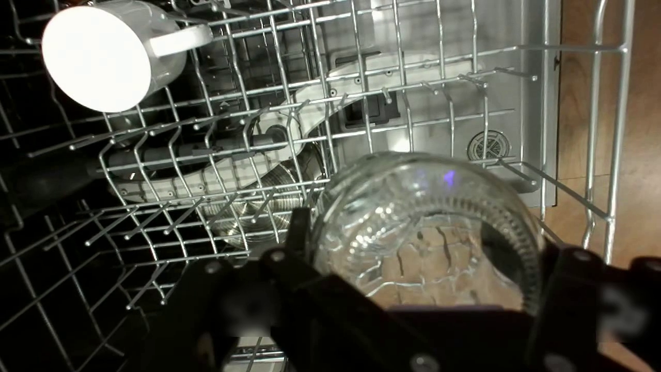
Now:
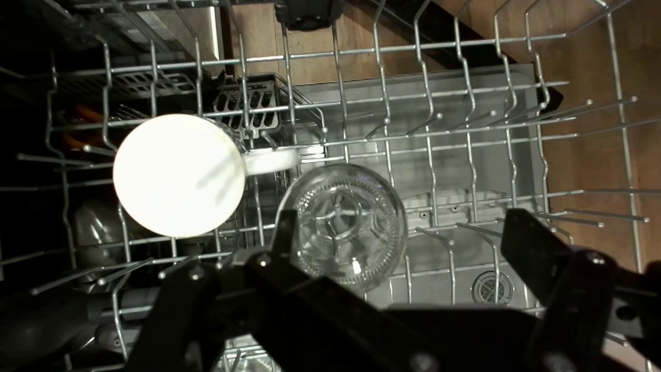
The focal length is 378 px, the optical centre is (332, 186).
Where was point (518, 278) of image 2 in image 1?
[516, 135]
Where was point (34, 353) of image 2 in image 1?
[51, 197]
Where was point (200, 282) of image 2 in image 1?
on the gripper
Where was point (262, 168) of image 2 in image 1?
[168, 49]
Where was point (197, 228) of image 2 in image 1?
[123, 104]
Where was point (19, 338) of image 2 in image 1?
[36, 187]
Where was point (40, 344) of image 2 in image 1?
[53, 192]
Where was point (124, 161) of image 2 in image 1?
[51, 52]
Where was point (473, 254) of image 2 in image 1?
[471, 114]
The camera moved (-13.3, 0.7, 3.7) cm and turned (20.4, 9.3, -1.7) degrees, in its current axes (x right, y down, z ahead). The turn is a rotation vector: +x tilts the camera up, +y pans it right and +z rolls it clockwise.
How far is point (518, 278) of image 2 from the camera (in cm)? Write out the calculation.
In image 1: (516, 135)
Lens distortion: small
Without the rotation = (516, 135) rotated by (-20.4, -9.3, 1.7) degrees = (447, 275)
Parallax in x = 447 - 518 = -71 px
Pixels from centre = 447 - 332 = 115 px
Depth = (focal length * move right - pixels from centre * move ahead) / parallax = (378 * (-13.3) - 115 * 3.7) / (-71) = (-5027.4 - 425.5) / (-71) = -5452.9 / (-71) = 76.8 cm
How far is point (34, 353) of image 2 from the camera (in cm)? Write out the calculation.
In image 1: (51, 197)
Lens distortion: small
Without the rotation = (51, 197) rotated by (-20.4, -9.3, 1.7) degrees = (-91, 341)
Parallax in x = -91 - 34 = -125 px
Pixels from centre = -91 - 332 = -423 px
Depth = (focal length * move right - pixels from centre * move ahead) / parallax = (378 * (-13.3) - (-423) * 3.7) / (-125) = (-5027.4 - (-1565.1)) / (-125) = -3462.3 / (-125) = 27.7 cm
